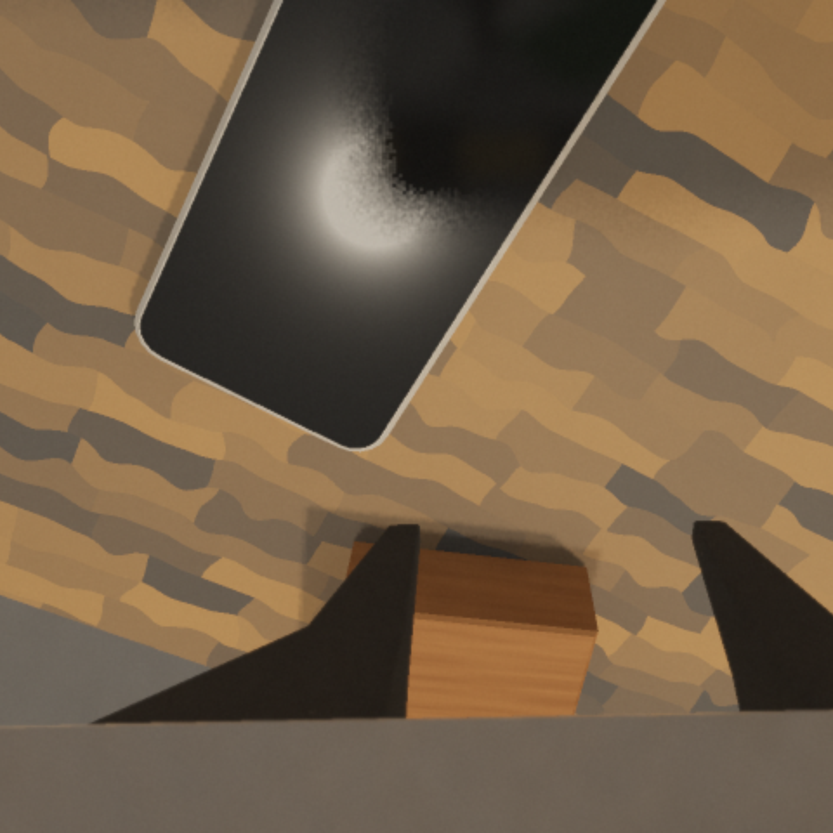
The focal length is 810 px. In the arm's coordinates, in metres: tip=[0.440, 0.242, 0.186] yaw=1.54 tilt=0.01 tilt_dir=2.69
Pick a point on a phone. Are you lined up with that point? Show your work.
Phone: pixel (372, 195)
Where the gripper would land: (518, 263)
Gap right in the picture ≈ -0.038 m
Gap up in the picture ≈ 0.021 m
Picture right, in the arm's axes = (cos(yaw), sin(yaw)) = (cos(1.54), sin(1.54)) = (0.031, 1.000)
Picture up, in the arm's axes = (-sin(yaw), cos(yaw)) = (-1.000, 0.031)
Move = gap right × picture right + gap up × picture up = -0.038 × (0.031, 1.000) + 0.021 × (-1.000, 0.031) = (-0.022, -0.037) m
Target = tip + move = (0.440, 0.242) + (-0.022, -0.037) = (0.418, 0.205) m
Length of the move = √((-0.022)² + (-0.037)²) = 0.043 m
Lined up (within 0.02 m)? 0.043 ≥ 0.02, so no
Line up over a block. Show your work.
Block: pixel (497, 636)
Where the gripper would land: (518, 263)
Gap right in the picture ≈ -0.007 m
Gap up in the picture ≈ -0.105 m
Picture right, in the arm's axes = (cos(yaw), sin(yaw)) = (cos(1.54), sin(1.54)) = (0.031, 1.000)
Picture up, in the arm's axes = (-sin(yaw), cos(yaw)) = (-1.000, 0.031)
Move = gap right × picture right + gap up × picture up = -0.007 × (0.031, 1.000) + (-0.105) × (-1.000, 0.031) = (0.105, -0.010) m
Target = tip + move = (0.440, 0.242) + (0.105, -0.010) = (0.545, 0.232) m
Length of the move = √(0.105² + (-0.010)²) = 0.105 m
Lined up before the move (within 0.02 m)? 0.105 ≥ 0.02, so no
